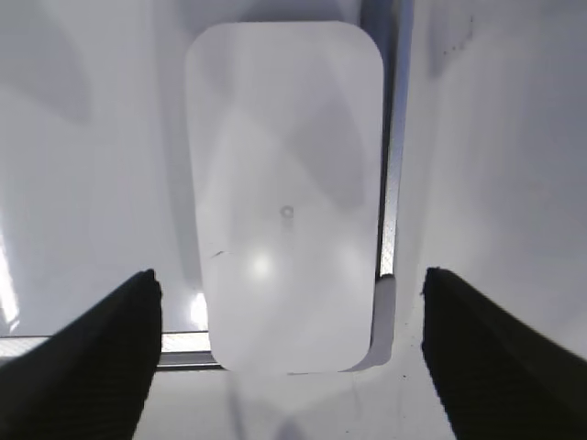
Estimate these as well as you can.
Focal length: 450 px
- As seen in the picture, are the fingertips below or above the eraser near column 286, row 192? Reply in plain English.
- The fingertips appear below the eraser near column 286, row 192 in the picture.
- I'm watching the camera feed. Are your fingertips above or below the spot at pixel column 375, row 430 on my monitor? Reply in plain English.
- The fingertips appear above the spot at pixel column 375, row 430 in the image.
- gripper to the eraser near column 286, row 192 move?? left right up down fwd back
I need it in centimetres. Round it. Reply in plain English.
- 0 centimeters left, 1 centimeter up and 4 centimeters forward from the fingertips.
